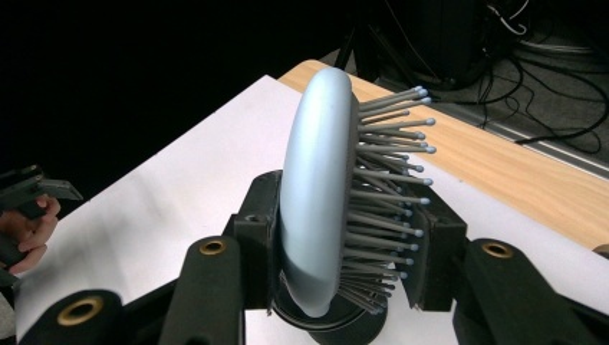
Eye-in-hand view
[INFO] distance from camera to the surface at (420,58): 135 centimetres
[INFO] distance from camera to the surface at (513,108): 124 centimetres
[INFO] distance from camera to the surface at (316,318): 21 centimetres
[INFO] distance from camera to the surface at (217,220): 41 centimetres
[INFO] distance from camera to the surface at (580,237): 30 centimetres
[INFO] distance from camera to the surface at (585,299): 25 centimetres
